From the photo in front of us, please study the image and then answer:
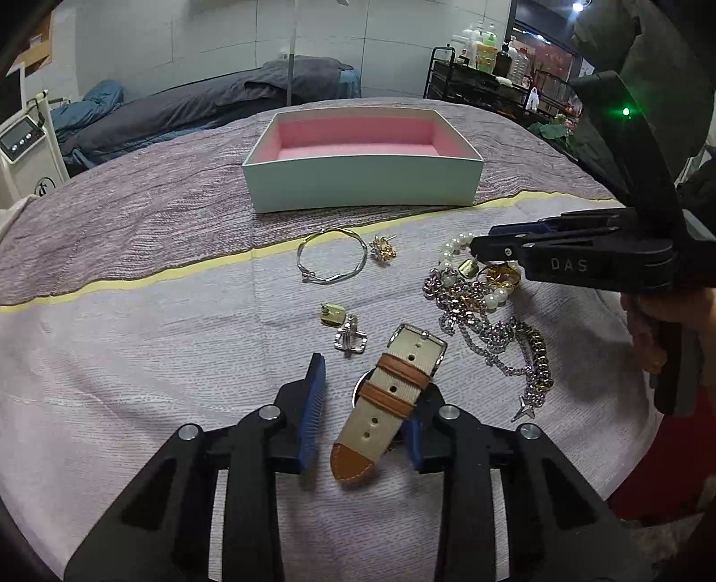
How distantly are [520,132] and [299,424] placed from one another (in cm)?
62.3

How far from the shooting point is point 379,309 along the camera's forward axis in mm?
160

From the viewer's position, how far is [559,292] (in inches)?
6.38

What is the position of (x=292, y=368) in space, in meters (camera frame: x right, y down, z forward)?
(-0.033, 0.041, 0.135)

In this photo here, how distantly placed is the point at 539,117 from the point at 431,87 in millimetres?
3147

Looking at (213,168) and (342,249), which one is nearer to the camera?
(342,249)

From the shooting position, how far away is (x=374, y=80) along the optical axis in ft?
3.79

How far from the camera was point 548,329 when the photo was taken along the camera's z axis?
0.477ft

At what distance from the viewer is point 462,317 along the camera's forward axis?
15.5 centimetres

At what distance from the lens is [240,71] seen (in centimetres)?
109.3

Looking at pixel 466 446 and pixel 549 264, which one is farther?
pixel 549 264

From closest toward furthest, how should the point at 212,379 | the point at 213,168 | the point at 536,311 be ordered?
the point at 212,379 → the point at 536,311 → the point at 213,168

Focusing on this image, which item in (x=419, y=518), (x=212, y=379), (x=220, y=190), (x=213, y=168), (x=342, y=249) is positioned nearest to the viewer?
(x=419, y=518)

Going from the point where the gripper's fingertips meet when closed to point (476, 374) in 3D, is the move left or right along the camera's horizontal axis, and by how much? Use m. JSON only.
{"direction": "right", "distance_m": 0.064}

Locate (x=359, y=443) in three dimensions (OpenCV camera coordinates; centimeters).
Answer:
(0.1, 4.9, 7.8)

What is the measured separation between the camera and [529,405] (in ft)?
0.39

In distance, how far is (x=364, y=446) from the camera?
7.8 centimetres

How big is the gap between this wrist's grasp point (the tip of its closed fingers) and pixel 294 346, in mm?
36

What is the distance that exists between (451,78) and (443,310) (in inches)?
40.52

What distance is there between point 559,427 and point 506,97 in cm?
113.9

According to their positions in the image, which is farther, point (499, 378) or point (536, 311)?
point (536, 311)

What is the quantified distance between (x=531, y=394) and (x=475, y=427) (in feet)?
0.26

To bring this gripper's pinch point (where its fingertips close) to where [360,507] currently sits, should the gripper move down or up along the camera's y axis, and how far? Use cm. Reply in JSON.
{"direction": "down", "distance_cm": 5.9}

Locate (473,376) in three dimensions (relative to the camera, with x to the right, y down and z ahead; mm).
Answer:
(62, 47, 132)

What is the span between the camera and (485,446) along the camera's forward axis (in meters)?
0.06

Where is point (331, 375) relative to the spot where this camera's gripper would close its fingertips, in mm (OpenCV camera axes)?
(-12, 9, 3)

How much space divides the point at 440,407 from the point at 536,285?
0.460ft
